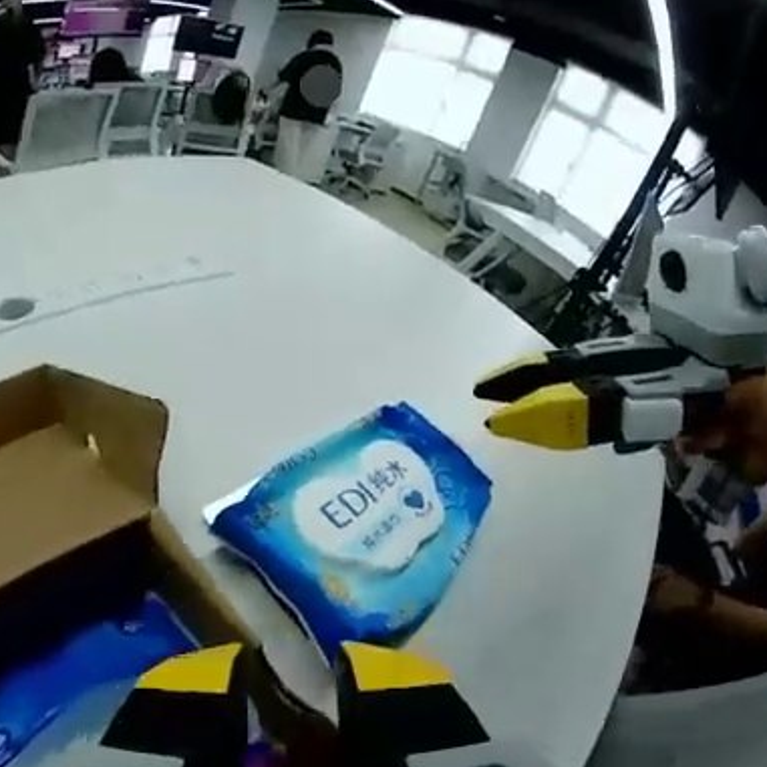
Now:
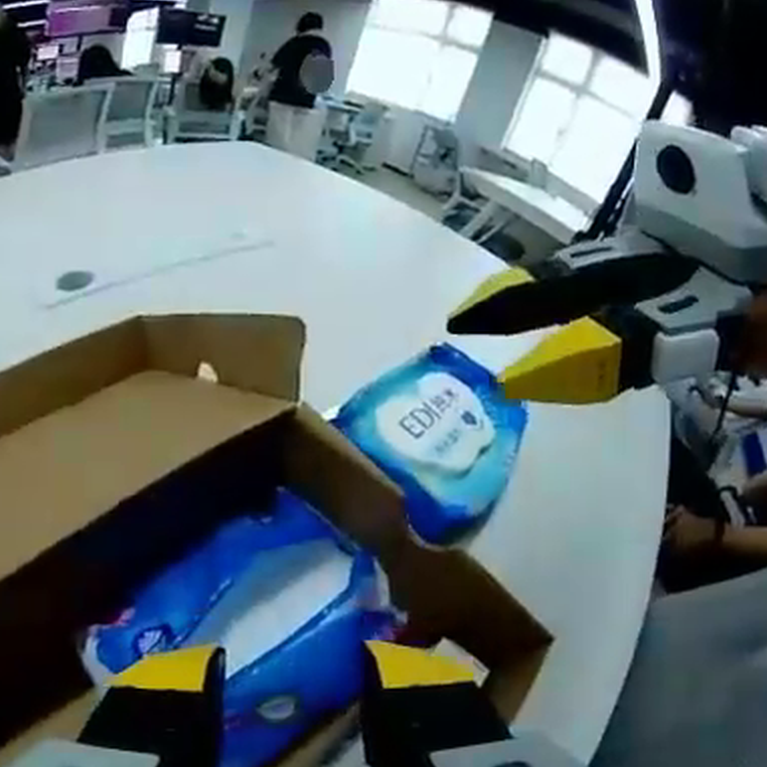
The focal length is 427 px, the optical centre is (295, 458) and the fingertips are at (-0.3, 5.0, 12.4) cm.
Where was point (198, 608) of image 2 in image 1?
[30, 727]
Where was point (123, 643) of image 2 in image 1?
out of view
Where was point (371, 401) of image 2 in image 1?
[291, 480]
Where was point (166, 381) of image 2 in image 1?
[60, 447]
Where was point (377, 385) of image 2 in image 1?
[302, 459]
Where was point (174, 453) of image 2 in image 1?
[40, 548]
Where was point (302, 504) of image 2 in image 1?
[169, 615]
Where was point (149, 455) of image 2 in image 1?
[22, 543]
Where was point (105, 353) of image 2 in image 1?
[12, 404]
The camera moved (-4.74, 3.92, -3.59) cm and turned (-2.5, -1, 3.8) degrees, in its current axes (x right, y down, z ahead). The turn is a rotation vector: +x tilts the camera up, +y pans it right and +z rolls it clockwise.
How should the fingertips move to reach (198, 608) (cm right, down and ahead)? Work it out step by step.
In image 1: (30, 727)
Lens distortion: too large to triangulate
Depth by eye ≈ 15.1 cm
Right of the camera ≈ -3.7 cm
Down from the camera ≈ 5.7 cm
Offset = (right, down, depth) - fingertips = (-3.7, 5.7, 15.1) - (-0.3, 5.0, 12.4) = (-3.4, 0.7, 2.7) cm
Between the fingers? no
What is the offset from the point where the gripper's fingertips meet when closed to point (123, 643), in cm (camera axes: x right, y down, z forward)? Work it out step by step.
In image 1: out of view, so can't triangulate
Depth by eye ≈ 14.2 cm
Right of the camera ≈ -6.5 cm
Down from the camera ≈ 7.0 cm
Offset = (right, down, depth) - fingertips = (-6.5, 7.0, 14.2) - (-0.3, 5.0, 12.4) = (-6.2, 2.0, 1.8) cm
Between the fingers? no
